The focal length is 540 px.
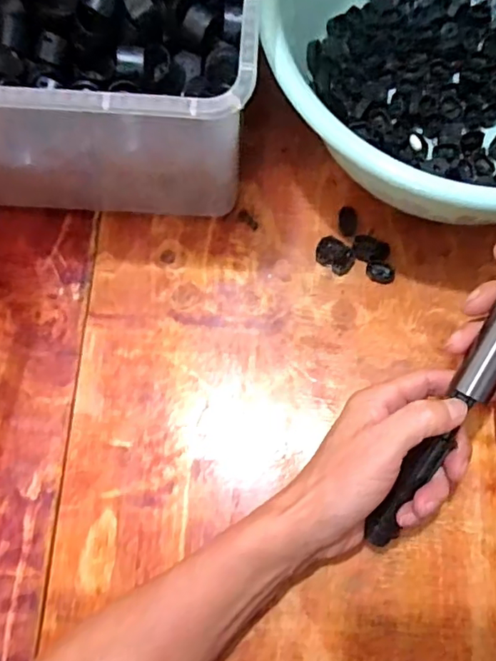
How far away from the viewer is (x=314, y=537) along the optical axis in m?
0.287

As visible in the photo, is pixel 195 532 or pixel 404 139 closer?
pixel 195 532

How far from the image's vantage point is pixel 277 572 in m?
0.293

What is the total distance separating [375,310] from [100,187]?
0.700ft

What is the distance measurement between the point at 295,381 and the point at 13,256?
0.766 ft

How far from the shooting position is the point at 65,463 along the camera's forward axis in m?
0.389

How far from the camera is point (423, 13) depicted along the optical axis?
473 millimetres

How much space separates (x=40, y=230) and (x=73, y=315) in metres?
0.074

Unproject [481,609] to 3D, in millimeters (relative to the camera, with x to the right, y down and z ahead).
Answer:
(159, 191, 325)

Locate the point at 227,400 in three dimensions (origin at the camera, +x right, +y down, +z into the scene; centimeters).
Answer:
(-1.3, 5.4, 39.4)

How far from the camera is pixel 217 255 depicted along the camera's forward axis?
43.2 cm

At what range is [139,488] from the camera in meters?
0.378

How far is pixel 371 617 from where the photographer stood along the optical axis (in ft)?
1.088

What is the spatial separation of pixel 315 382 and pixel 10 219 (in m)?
0.263

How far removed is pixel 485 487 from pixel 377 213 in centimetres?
22.4

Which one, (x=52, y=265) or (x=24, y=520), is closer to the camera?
(x=24, y=520)

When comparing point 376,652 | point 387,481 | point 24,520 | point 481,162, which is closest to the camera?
point 387,481

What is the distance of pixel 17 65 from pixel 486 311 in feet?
1.098

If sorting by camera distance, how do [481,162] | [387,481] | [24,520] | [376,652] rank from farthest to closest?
[481,162] > [24,520] > [376,652] > [387,481]

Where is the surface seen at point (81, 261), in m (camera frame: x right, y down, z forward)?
(-0.123, -0.047, 0.440)

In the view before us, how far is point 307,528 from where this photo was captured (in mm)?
286

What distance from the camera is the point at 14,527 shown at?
0.376 m

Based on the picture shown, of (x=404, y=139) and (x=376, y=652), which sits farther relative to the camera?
(x=404, y=139)
